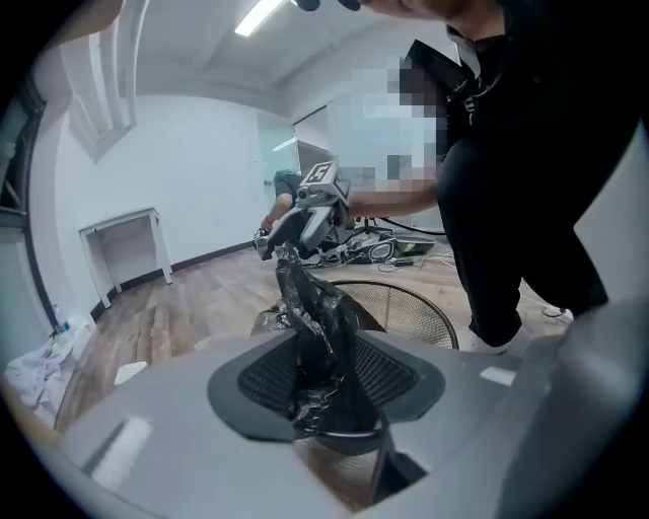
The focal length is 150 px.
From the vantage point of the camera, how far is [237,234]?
2.308 metres

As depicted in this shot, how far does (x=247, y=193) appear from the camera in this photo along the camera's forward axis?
2.344 m

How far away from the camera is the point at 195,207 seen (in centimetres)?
173.7

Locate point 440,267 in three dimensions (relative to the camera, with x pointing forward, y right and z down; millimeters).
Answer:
(854, 768, 72)

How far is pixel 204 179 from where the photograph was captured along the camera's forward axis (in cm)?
176.7

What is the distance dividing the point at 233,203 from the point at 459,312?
283.5 cm

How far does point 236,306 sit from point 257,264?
2.590ft

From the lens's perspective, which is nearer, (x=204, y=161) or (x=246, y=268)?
(x=246, y=268)

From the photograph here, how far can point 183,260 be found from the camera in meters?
1.683

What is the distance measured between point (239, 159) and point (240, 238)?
4.441ft

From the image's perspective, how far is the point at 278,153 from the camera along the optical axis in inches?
105.82

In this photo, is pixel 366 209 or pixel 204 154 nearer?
pixel 366 209

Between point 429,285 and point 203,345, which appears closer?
point 203,345

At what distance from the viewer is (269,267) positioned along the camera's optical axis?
4.352 ft

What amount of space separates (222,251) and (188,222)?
0.672m

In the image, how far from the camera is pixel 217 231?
2.045 m

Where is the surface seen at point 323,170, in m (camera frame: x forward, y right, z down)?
(0.284, 0.002, -0.172)
